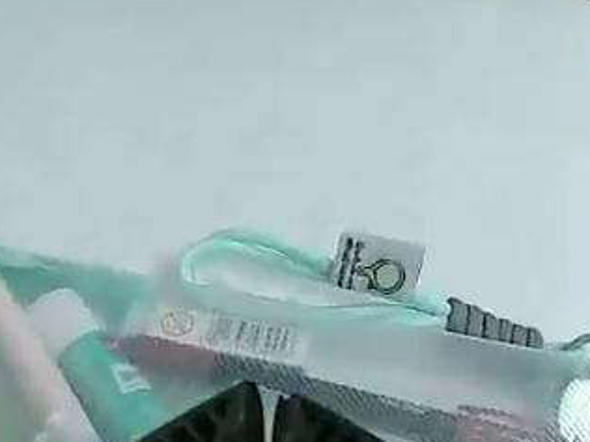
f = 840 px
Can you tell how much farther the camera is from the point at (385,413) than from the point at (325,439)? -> About 13.5 centimetres
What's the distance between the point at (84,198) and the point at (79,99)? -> About 5.6 centimetres
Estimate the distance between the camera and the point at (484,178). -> About 33.6 centimetres
